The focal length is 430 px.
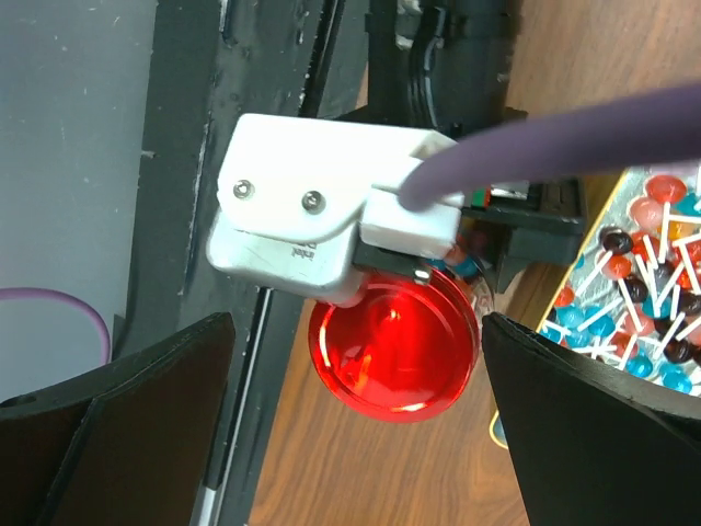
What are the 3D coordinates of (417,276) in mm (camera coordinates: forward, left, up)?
(103, -14, -2)

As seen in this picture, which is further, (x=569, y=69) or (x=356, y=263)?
(x=569, y=69)

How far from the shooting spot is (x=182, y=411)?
109 millimetres

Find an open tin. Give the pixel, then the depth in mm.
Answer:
(641,274), 232 mm

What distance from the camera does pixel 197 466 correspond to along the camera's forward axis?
0.119 meters

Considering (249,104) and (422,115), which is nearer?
(422,115)

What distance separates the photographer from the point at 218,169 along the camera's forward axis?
0.297 meters

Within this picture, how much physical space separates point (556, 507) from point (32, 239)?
427 mm

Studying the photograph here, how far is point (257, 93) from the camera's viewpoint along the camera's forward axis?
27.4 cm

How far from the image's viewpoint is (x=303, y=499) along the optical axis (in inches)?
14.73

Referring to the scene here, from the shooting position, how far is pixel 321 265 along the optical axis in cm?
10.3

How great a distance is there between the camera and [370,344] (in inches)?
6.11

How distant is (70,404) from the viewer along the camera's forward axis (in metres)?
0.072

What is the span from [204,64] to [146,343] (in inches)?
9.10

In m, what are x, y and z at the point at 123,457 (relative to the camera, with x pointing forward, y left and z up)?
(0.082, 0.046, -0.036)

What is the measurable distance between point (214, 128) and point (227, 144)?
0.013 metres

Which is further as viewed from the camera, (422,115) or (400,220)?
(422,115)

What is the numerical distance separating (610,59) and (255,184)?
206mm
